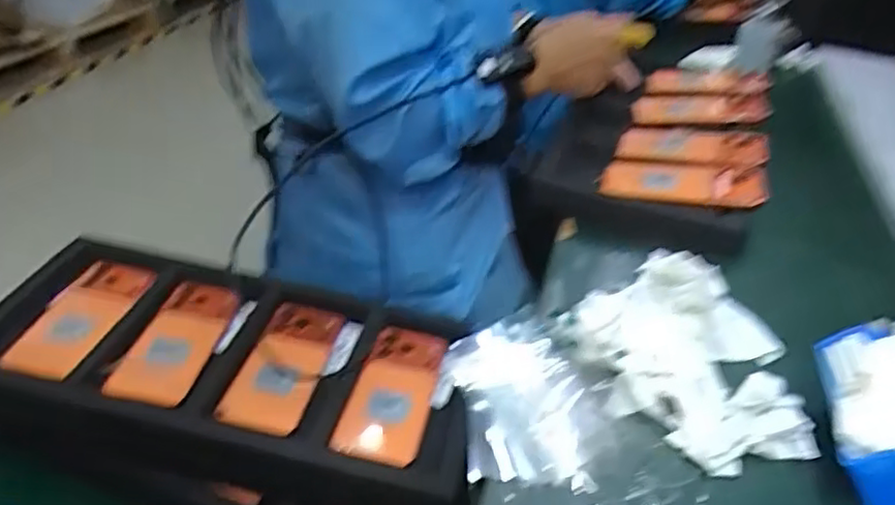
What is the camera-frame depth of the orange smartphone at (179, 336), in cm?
68.1
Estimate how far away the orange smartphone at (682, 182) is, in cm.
73.3
